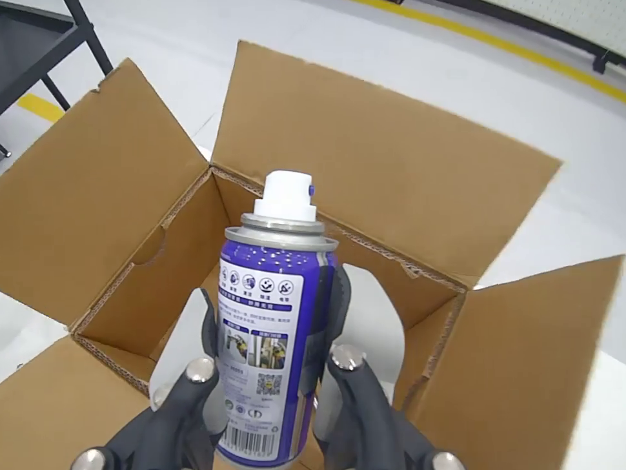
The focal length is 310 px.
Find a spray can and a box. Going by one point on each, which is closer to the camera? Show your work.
Spray can: at (272, 330), depth ≈ 9.9 cm
Box: at (368, 147), depth ≈ 27.7 cm
Comparison: 9.9 < 27.7
Closer to the camera: spray can
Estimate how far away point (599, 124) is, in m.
1.372
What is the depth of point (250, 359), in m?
0.102
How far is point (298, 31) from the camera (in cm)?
167.9
